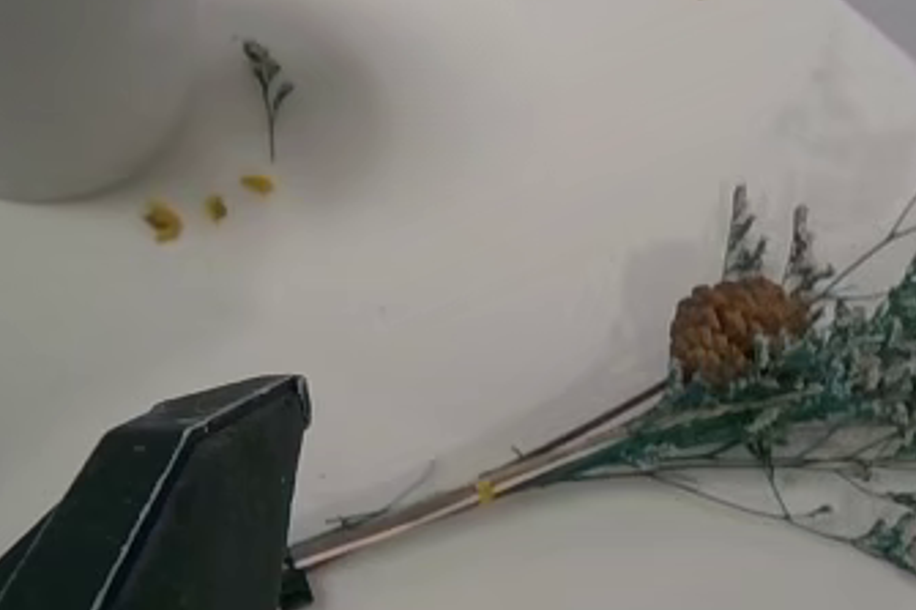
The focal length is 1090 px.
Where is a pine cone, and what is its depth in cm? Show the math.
Position in the image: (725, 318)
Edge pixels: (676, 361), (784, 287)
Apparent span = √((784 − 676)² + (361 − 287)²) = 131 px
Real span ≈ 3.5 cm
Depth = focal length × real span / apparent span = 1090 × 3.5 / 131 = 29.1 cm
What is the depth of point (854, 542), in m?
0.30
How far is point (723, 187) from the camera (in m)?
0.35
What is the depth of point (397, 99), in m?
0.32
